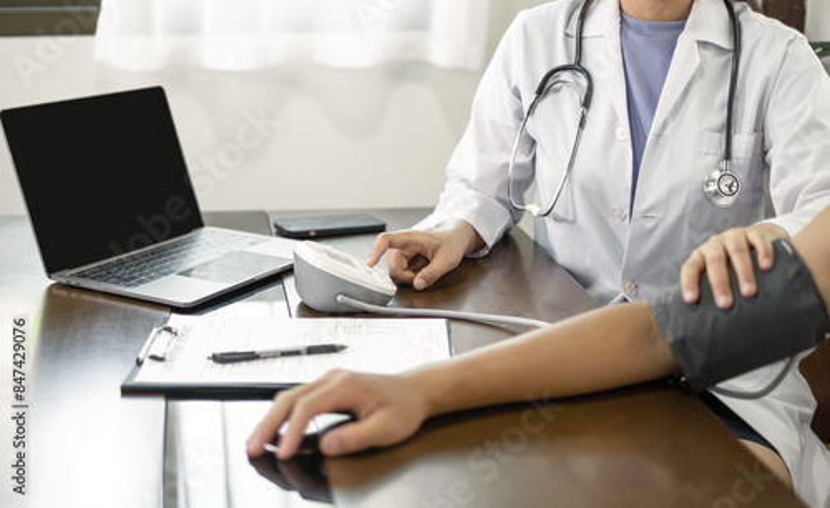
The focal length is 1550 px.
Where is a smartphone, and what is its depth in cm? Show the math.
Location: (327, 226)
Edge pixels: (274, 226), (385, 223)
Apparent span = √((385 - 274)² + (226 - 223)²) = 111 px
Actual span ≈ 14.0 cm
Distance = focal length × actual span / apparent span = 1550 × 14.0 / 111 = 195.5 cm
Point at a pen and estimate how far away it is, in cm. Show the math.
Location: (274, 352)
Edge pixels: (208, 359), (346, 347)
Apparent span = √((346 - 208)² + (359 - 347)²) = 139 px
Actual span ≈ 12.8 cm
Distance = focal length × actual span / apparent span = 1550 × 12.8 / 139 = 142.7 cm
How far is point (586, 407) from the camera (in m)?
1.371
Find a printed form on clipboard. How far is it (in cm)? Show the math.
Location: (268, 376)
Edge pixels: (131, 372), (447, 339)
Apparent span = √((447 - 131)² + (372 - 339)²) = 318 px
Actual span ≈ 30.2 cm
Distance = focal length × actual span / apparent span = 1550 × 30.2 / 318 = 147.2 cm
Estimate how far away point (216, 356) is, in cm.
143.5
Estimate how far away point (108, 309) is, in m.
1.611
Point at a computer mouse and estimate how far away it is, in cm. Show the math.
Location: (312, 434)
Edge pixels: (266, 450), (351, 415)
Apparent span = √((351 - 266)² + (450 - 415)²) = 92 px
Actual span ≈ 7.7 cm
Distance = focal length × actual span / apparent span = 1550 × 7.7 / 92 = 129.7 cm
